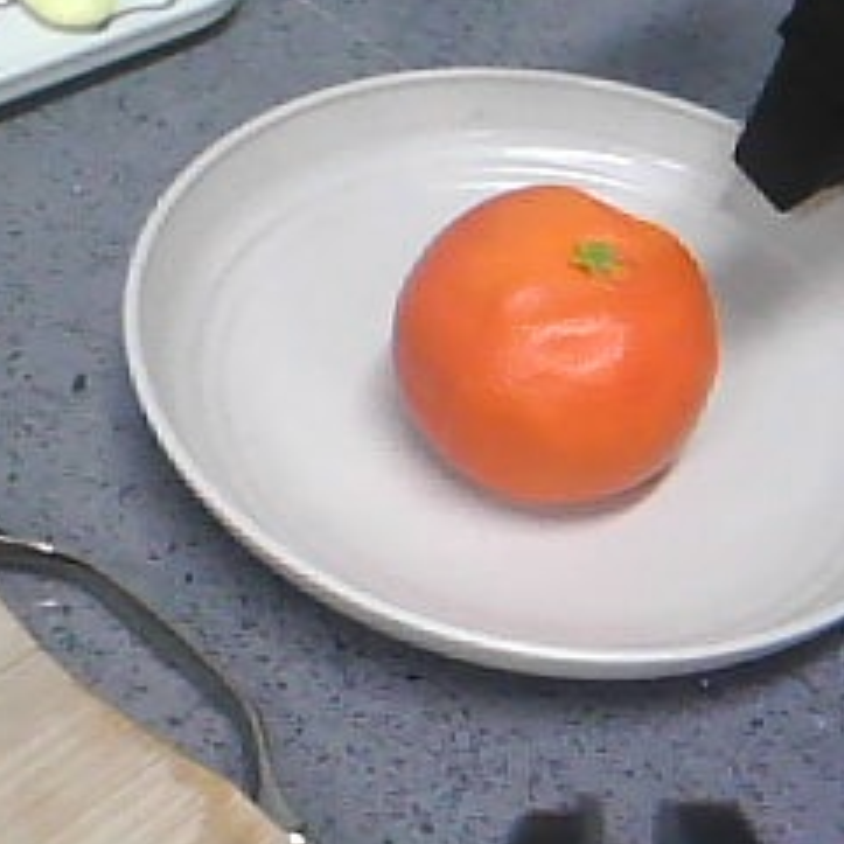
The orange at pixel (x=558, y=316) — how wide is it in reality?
2.7 in
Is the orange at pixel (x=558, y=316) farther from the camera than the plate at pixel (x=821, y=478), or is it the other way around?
the plate
